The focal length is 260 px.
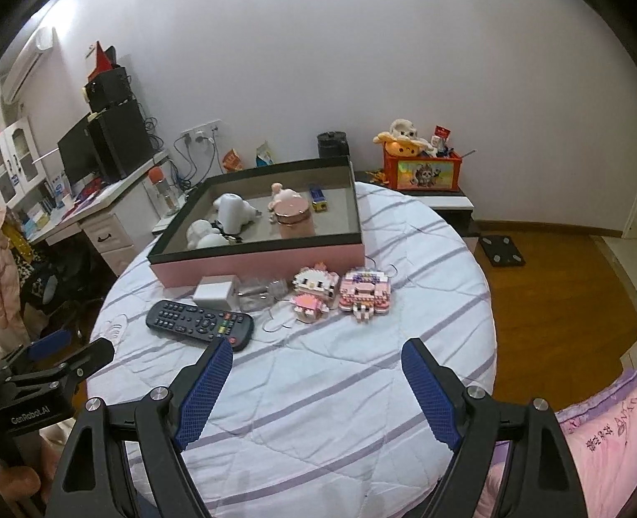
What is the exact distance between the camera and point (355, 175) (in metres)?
1.182

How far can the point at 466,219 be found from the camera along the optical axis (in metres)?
0.949

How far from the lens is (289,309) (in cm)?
26.5

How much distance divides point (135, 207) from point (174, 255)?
3.170 feet

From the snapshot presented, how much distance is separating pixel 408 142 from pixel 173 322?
0.946m

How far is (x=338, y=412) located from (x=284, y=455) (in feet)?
0.186

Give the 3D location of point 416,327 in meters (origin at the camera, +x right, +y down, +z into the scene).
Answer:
(0.093, 0.064, 0.224)

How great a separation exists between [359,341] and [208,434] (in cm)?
16.3

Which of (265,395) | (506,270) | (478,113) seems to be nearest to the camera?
(265,395)

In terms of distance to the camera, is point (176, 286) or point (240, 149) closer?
point (176, 286)

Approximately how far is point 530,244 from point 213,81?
2011 mm

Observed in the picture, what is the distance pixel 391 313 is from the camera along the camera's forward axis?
0.790 feet

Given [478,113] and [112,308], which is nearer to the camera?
[112,308]

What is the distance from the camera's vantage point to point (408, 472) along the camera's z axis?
0.426ft

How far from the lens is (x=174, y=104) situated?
98.7cm

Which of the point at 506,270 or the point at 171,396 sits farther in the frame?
the point at 506,270

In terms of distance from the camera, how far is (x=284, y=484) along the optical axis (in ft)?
0.438

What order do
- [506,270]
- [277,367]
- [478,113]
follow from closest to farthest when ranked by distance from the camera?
1. [277,367]
2. [478,113]
3. [506,270]

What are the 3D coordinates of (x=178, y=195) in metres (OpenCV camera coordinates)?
(-0.766, -0.360, 1.232)

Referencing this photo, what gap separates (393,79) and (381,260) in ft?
3.420

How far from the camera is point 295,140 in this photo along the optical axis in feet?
3.735

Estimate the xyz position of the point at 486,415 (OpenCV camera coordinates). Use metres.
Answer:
(0.052, 0.046, 0.054)

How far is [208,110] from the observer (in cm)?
102.8
